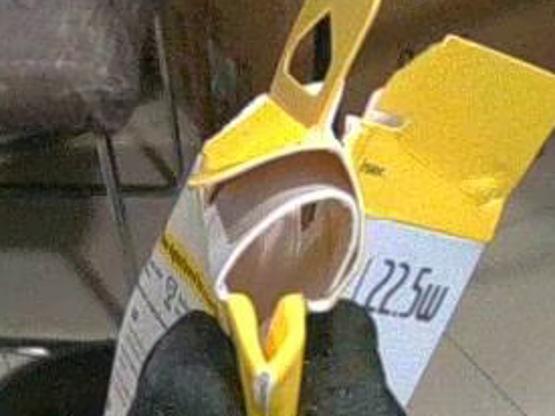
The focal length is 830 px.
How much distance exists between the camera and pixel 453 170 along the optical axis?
0.418 ft

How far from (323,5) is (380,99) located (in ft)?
0.051

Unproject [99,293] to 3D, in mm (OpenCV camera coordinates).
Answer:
(-268, 129, 1215)

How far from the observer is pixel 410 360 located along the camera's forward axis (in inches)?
5.49

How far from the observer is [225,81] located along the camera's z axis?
130.7 centimetres

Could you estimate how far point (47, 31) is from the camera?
3.056 feet

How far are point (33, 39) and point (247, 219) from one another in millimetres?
877

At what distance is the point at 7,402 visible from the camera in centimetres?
75.7

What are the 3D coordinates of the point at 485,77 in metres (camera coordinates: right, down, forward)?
(0.028, -0.018, 0.121)

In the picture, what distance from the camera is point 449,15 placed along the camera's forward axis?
119.0 cm

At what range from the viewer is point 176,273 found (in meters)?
0.117

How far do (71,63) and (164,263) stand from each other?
2.605 ft

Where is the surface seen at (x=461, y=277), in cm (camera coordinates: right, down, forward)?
(2.9, 1.1, 13.5)

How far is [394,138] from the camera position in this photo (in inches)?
4.88

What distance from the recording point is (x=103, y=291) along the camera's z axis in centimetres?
121.9
